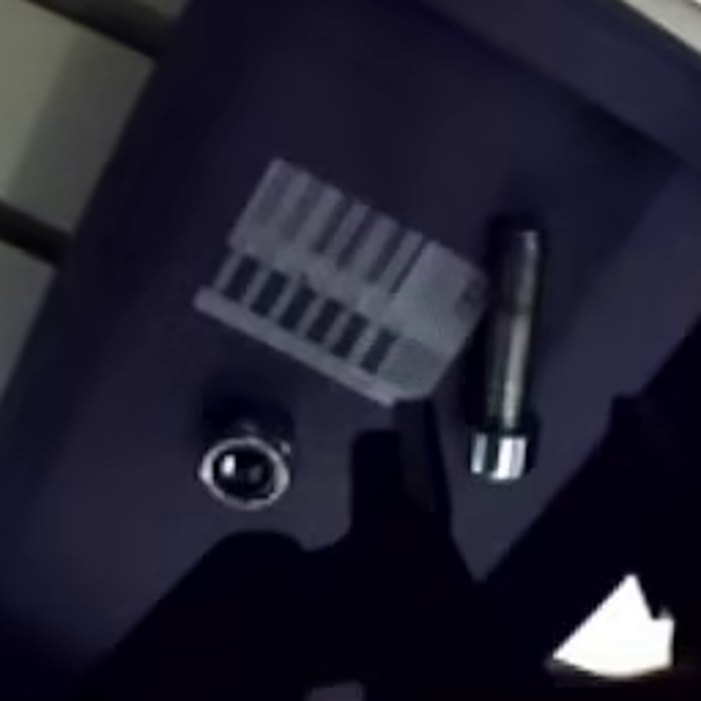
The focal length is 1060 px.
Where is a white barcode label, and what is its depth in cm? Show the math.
Location: (335, 283)
Endpoints: (234, 230), (457, 353)
Size in the image = sqrt((457 - 234)^2 + (353 - 230)^2) = 255 px
Real size ≈ 5.0 cm
Depth = focal length * real size / size in the image = 1060 * 5.0 / 255 = 20.8 cm
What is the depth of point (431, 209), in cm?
19.3
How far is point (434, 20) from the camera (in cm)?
17.6
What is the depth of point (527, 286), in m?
0.191
